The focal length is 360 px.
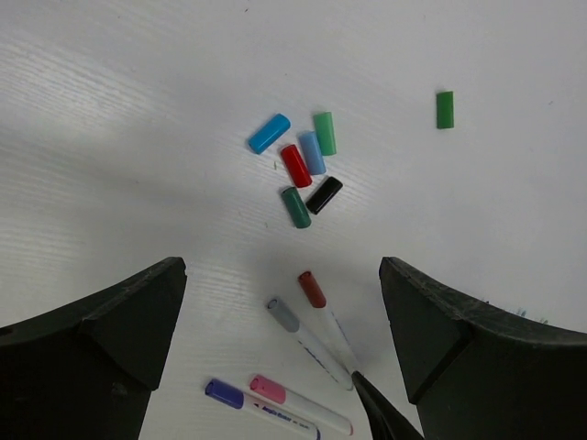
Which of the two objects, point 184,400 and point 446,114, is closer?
point 184,400

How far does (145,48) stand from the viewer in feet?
0.68

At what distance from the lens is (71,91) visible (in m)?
0.20

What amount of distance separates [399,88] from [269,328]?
0.21 m

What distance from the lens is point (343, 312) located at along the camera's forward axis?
1.007ft

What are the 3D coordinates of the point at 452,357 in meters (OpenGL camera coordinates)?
(0.037, -0.031, -0.084)

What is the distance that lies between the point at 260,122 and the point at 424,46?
0.15m

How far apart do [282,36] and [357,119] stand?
8.0 cm

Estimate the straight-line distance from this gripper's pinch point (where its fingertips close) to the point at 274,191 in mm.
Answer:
116

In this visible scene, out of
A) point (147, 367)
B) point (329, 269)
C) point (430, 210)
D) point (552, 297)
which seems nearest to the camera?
point (147, 367)

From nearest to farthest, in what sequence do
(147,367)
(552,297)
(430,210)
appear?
(147,367) → (430,210) → (552,297)

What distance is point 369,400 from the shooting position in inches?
9.54

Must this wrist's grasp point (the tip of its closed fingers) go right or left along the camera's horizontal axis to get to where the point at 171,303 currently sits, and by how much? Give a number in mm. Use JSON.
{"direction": "left", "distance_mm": 42}

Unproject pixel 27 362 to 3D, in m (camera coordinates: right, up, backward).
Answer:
(-0.048, -0.025, -0.064)

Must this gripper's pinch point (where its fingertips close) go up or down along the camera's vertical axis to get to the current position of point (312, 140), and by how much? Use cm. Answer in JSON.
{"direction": "up", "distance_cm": 7.6}

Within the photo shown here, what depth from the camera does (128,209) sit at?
221mm

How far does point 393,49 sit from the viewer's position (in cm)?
27.3

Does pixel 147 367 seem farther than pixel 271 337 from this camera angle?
No

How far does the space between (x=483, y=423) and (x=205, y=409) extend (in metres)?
0.25

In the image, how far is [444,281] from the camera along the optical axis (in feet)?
1.15

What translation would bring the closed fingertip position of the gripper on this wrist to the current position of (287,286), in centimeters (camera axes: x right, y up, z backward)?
(-0.1, -3.1, -12.9)

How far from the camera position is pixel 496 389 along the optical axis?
0.07 m

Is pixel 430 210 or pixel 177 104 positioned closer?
pixel 177 104

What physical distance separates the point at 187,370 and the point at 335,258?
5.51 inches

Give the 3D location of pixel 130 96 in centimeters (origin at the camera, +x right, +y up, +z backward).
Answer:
(-9.7, 7.5, -20.8)

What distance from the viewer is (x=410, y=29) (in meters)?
0.28

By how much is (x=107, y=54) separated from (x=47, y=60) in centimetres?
3.0
